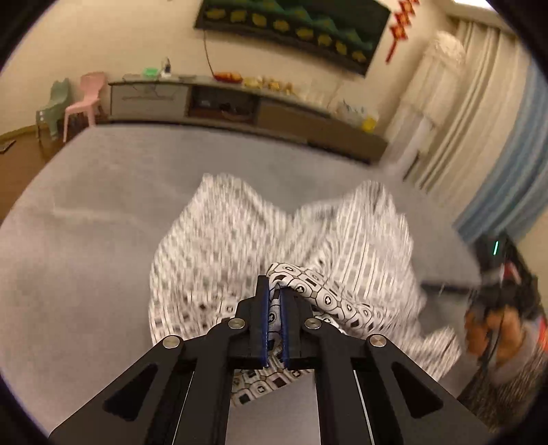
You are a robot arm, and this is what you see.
I'd like to know which is nearer the camera: the point at column 108, row 157 or the point at column 143, row 363. point at column 143, row 363
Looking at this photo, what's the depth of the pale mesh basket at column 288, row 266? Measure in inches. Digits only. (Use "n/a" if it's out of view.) n/a
Find a long low cabinet and give the pixel. (Use "n/a" if it's out of view.) column 240, row 105
